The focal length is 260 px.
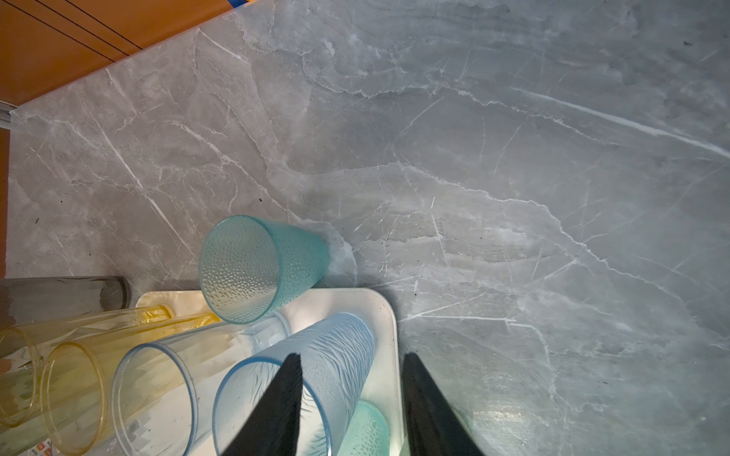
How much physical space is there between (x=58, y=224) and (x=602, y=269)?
0.80 metres

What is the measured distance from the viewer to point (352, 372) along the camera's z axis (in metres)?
0.19

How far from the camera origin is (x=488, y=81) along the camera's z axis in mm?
259

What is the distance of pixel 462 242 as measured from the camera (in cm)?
25.7

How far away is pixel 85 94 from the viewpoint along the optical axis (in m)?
0.47

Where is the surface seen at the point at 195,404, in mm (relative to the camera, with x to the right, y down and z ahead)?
(-107, 115, 171)

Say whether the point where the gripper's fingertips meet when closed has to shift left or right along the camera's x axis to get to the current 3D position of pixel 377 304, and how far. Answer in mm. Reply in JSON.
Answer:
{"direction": "right", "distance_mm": 24}

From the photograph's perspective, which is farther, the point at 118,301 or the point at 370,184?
the point at 118,301

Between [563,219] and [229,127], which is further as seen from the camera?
[229,127]

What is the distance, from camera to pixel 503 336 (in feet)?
0.79

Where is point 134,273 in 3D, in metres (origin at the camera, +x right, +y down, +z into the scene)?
(-0.346, 0.078, 0.398)

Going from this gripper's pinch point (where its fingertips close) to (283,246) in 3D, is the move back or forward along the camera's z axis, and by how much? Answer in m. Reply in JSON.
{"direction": "forward", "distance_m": 0.103}

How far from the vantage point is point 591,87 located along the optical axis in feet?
0.76

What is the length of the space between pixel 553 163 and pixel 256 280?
0.28m

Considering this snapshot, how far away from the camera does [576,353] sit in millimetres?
224

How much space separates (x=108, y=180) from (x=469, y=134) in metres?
0.56

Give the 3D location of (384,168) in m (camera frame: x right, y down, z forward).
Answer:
(0.031, -0.054, 0.287)

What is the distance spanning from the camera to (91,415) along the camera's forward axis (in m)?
0.23

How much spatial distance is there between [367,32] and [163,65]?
33.7cm

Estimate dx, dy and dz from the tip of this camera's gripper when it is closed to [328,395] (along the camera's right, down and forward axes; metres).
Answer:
(-0.016, 0.047, 0.057)

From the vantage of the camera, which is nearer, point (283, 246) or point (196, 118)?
point (283, 246)

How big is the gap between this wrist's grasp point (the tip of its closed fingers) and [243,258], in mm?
138

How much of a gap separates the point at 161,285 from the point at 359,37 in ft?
1.39

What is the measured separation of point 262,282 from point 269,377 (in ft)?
0.24

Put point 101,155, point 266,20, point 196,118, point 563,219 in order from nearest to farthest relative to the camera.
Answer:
point 563,219
point 266,20
point 196,118
point 101,155

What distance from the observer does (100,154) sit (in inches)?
17.38

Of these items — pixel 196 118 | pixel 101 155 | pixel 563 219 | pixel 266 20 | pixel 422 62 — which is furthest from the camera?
pixel 101 155
